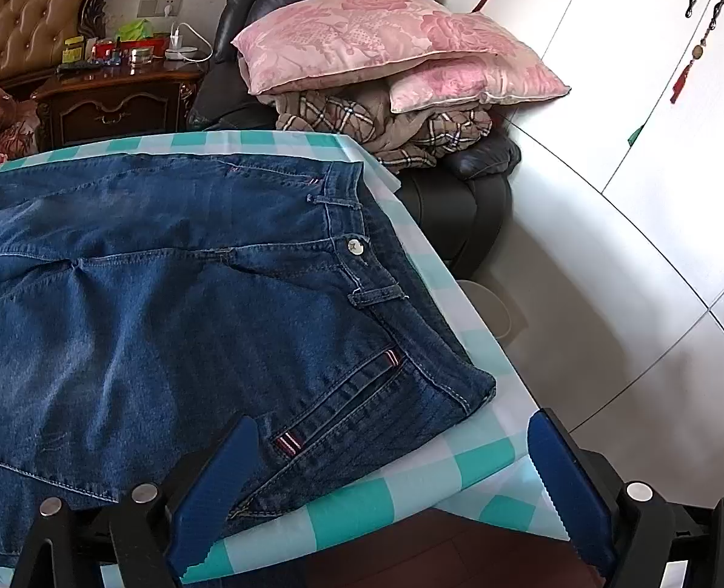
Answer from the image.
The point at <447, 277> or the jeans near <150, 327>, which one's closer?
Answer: the jeans near <150, 327>
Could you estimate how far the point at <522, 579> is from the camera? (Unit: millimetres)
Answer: 696 millimetres
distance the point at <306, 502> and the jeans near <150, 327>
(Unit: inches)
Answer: 6.4 inches
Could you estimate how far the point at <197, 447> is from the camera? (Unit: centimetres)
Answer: 20.2 centimetres
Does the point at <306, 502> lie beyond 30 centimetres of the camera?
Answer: no
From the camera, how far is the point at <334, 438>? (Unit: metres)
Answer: 0.232 metres
